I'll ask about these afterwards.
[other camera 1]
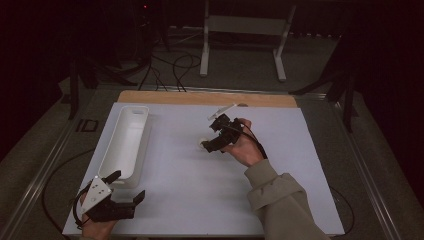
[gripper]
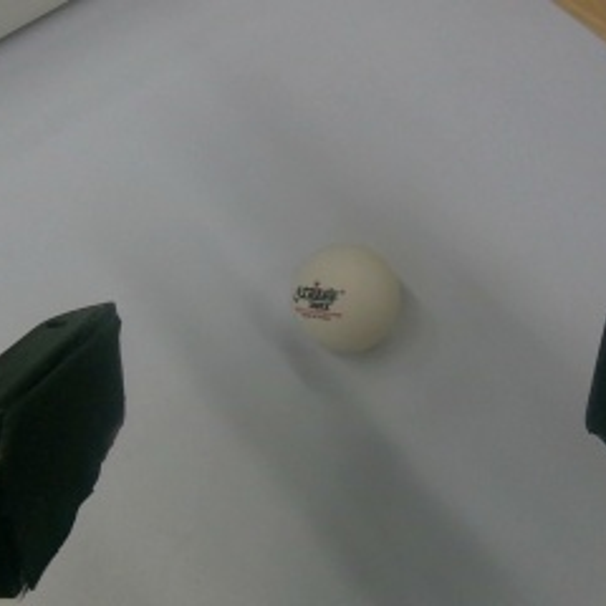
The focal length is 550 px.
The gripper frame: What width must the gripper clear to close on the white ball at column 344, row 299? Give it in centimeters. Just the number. 4.0
